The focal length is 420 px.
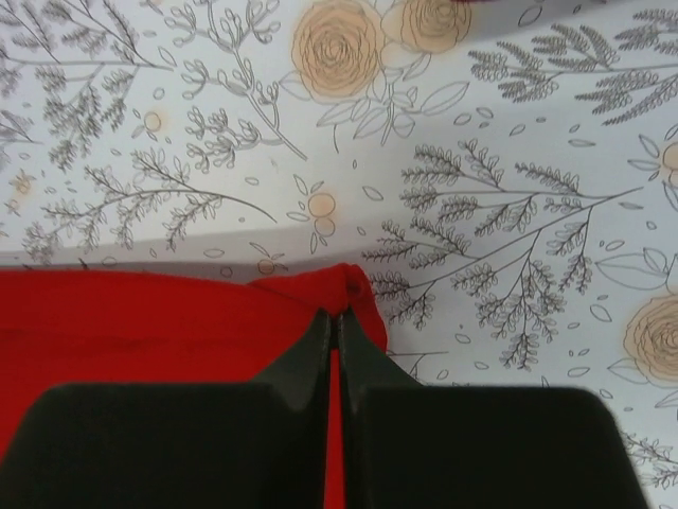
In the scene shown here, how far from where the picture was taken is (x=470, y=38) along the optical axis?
0.519ft

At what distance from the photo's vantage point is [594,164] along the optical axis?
158 mm

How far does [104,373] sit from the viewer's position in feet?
0.818

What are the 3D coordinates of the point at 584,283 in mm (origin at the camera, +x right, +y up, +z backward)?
(100, -10, -169)

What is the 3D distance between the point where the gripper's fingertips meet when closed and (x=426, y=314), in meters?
0.057

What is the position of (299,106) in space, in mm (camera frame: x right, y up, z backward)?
(-18, 67, -182)

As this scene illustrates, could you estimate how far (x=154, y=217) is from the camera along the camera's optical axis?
0.703ft

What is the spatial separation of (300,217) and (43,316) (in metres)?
0.184

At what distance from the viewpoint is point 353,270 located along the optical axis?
0.185m

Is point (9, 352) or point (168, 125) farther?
point (9, 352)

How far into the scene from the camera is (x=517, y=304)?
178 millimetres

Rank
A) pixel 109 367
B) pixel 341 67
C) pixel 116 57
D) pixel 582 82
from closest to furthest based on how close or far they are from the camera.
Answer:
pixel 582 82
pixel 341 67
pixel 116 57
pixel 109 367

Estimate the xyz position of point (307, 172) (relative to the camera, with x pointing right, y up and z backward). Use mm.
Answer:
(-14, 39, -188)

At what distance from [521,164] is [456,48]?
5.2 cm

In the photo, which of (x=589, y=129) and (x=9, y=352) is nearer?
(x=589, y=129)

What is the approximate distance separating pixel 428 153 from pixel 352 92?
41mm

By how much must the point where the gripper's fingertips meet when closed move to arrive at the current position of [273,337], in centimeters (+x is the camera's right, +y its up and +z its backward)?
(-3.3, -2.2, -6.7)

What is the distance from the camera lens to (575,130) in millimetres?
157

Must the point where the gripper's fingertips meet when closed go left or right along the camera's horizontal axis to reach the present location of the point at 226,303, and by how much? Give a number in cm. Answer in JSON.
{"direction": "left", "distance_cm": 5.7}

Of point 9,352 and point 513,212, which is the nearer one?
point 513,212

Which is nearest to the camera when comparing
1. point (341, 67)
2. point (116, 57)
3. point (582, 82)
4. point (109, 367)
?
point (582, 82)

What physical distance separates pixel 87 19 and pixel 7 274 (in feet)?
0.496

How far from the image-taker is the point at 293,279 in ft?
0.643

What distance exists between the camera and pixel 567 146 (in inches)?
6.24

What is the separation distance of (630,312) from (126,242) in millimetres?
241

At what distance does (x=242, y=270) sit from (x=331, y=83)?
0.321ft

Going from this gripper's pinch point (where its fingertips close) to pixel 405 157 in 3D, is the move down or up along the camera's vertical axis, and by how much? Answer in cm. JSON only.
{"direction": "up", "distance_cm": 6.2}
